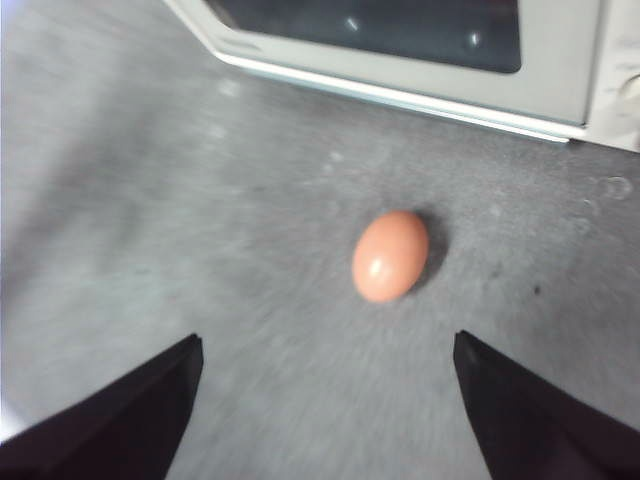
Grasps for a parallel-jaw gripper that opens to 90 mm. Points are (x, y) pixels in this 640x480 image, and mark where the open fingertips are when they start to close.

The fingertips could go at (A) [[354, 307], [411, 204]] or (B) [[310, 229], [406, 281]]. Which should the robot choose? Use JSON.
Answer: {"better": "A", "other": "finger_hits_object"}

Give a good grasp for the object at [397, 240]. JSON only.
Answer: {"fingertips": [[352, 245], [442, 277]]}

